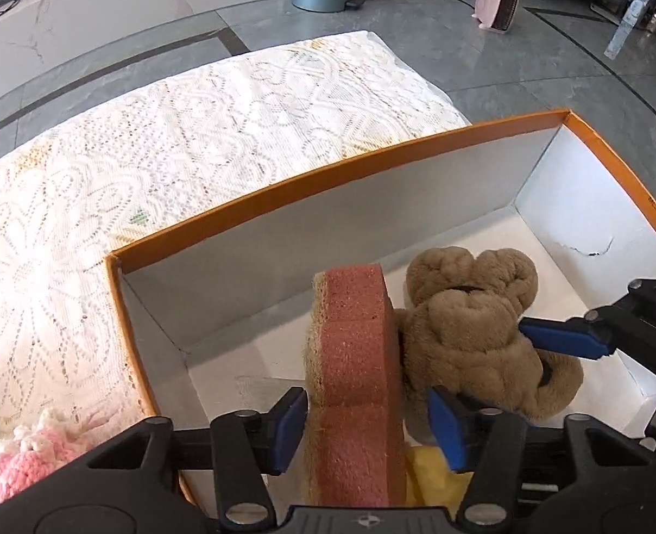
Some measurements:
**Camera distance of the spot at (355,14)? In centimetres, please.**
129.7

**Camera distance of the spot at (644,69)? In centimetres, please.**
154.0

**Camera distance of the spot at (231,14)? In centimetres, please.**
125.1

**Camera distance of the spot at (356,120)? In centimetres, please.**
35.1

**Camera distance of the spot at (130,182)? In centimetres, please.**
29.8

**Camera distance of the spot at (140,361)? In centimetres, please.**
12.9

